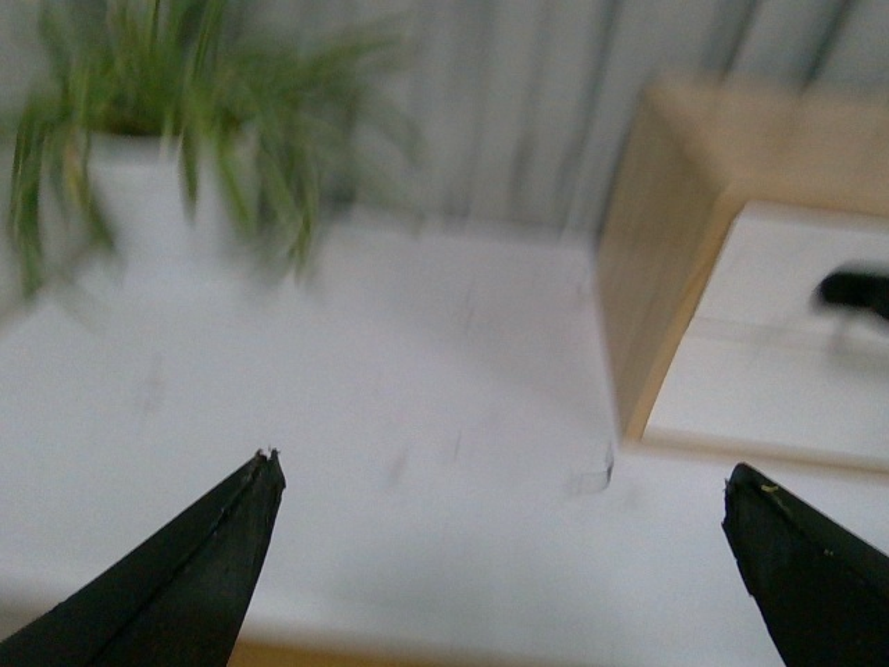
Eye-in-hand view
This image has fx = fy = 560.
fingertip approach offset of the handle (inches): 8.3
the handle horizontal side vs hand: right
